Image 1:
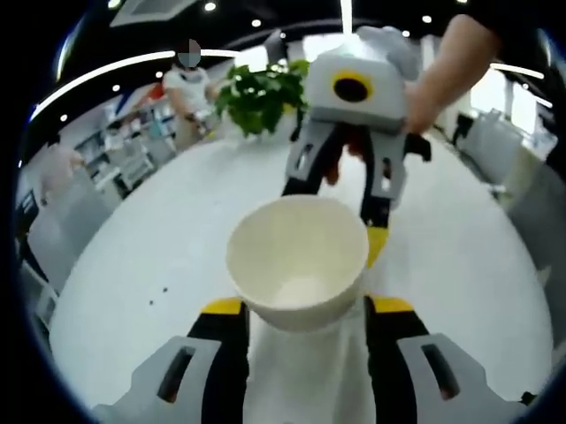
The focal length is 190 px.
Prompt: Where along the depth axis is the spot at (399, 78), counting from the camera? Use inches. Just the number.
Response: 3.4

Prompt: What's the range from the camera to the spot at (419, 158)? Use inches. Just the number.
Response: 16.3

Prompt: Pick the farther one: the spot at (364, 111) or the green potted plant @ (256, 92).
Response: green potted plant @ (256, 92)

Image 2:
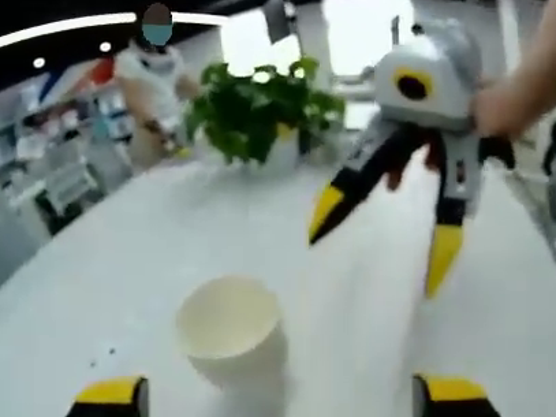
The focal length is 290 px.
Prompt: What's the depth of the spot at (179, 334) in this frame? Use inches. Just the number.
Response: 6.6

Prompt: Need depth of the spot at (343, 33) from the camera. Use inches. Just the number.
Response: 176.0

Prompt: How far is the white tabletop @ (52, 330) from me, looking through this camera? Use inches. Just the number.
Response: 13.4

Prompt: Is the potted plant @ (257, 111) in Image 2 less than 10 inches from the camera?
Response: nope

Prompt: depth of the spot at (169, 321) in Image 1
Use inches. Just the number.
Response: 6.6

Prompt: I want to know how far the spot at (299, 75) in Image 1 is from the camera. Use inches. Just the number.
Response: 17.4

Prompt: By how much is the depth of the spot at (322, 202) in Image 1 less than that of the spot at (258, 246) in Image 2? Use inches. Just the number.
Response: 13.3

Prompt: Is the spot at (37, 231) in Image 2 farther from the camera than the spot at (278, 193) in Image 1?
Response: yep

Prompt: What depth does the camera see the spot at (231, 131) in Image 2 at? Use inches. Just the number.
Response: 25.2

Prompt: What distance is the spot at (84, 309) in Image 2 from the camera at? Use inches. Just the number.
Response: 14.9

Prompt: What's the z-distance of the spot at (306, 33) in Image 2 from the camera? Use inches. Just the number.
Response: 184.7

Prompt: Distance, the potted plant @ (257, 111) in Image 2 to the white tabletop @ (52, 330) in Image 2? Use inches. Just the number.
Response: 22.4

